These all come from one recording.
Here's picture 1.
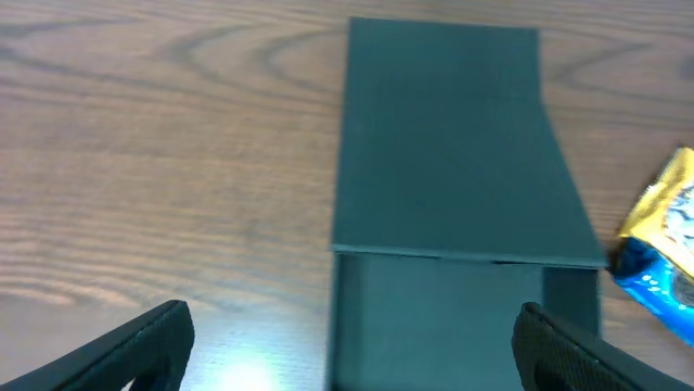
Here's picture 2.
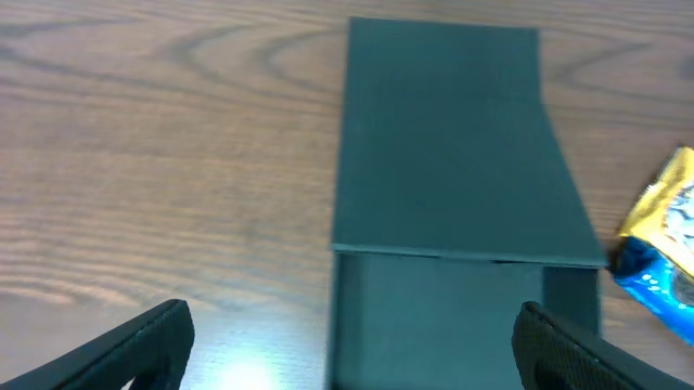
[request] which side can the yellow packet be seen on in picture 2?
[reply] right
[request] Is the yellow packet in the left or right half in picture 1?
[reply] right
